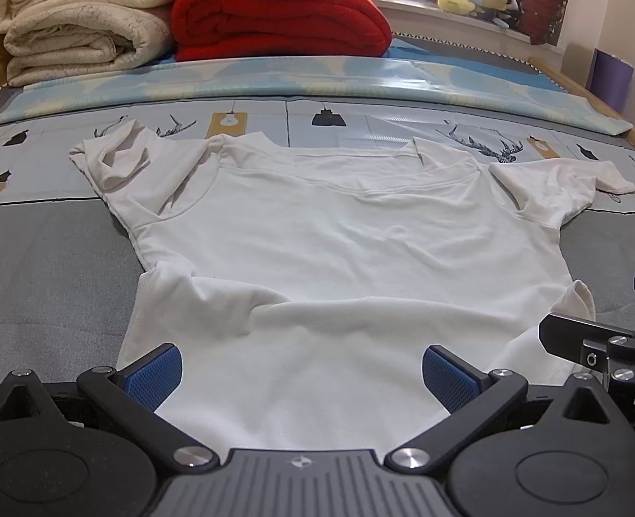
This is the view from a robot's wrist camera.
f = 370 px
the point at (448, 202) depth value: 42.2 cm
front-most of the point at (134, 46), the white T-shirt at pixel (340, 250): the white T-shirt at pixel (340, 250)
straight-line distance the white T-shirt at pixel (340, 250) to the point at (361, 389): 14.4 cm
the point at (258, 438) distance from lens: 21.8 cm
